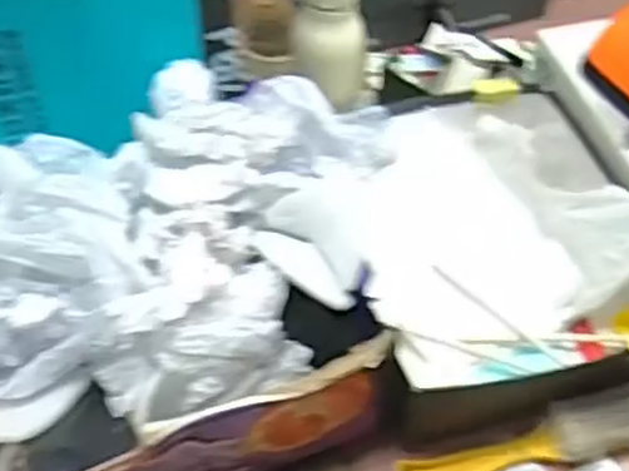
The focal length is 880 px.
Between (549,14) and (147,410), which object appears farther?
(549,14)

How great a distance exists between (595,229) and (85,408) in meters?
0.441

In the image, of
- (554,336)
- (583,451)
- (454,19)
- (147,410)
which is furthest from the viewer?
(454,19)

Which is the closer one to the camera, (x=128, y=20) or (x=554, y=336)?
(x=128, y=20)

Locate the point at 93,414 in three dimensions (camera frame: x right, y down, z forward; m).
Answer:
(-0.153, 0.124, 0.618)

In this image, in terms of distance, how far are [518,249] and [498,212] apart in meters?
0.039

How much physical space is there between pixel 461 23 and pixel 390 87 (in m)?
0.134

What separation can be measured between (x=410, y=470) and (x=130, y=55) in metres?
0.389

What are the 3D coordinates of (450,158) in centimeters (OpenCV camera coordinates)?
(12.8, -7.2, 82.9)

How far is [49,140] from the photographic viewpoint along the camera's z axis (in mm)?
690

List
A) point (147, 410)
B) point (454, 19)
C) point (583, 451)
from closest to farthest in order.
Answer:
point (147, 410), point (583, 451), point (454, 19)

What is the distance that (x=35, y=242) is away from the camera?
61.4 cm

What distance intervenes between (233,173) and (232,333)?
0.477ft

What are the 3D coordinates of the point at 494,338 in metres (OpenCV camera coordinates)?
(0.160, 0.092, 0.774)

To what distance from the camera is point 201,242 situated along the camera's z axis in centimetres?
62.7

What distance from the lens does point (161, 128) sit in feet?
2.131

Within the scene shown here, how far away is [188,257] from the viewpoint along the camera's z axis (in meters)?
0.618

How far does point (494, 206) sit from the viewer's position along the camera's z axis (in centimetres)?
80.7

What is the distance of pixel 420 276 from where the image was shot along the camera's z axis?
818 mm

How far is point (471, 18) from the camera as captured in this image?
1.020 meters

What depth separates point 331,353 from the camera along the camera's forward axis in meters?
0.614

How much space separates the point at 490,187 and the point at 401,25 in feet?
0.965
